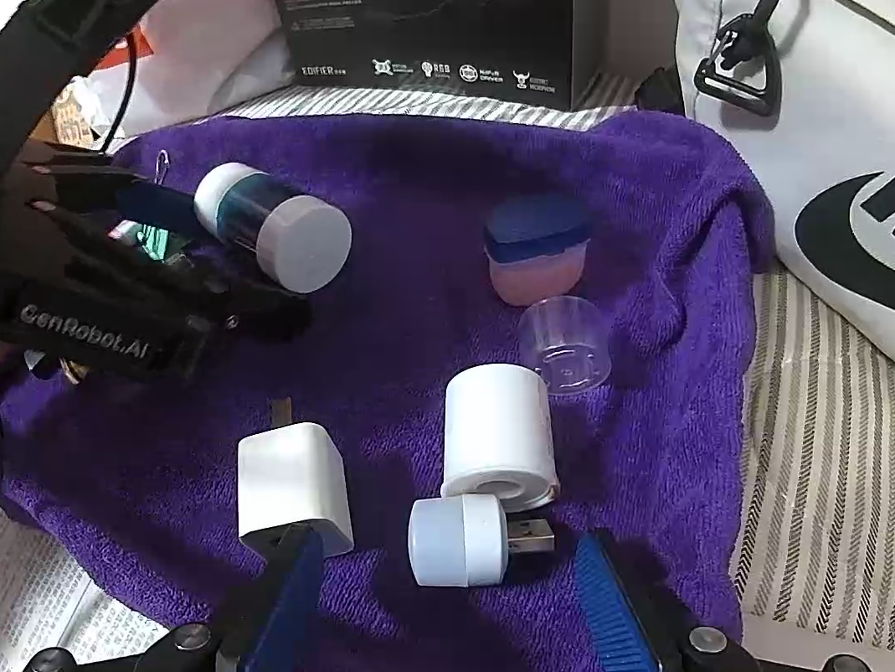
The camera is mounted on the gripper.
**Numbering them 1 and 2 from the right in this photo, which gets number 1, the white USB light or the white charger cube near <293, 493>? Format: JSON**
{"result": "the white USB light"}

**In which direction, rightward or leftward from the camera, would a sideways sweep of the white charger cube near <293, 493> bring it into contact with the white USB light? Format: JSON**
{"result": "rightward"}

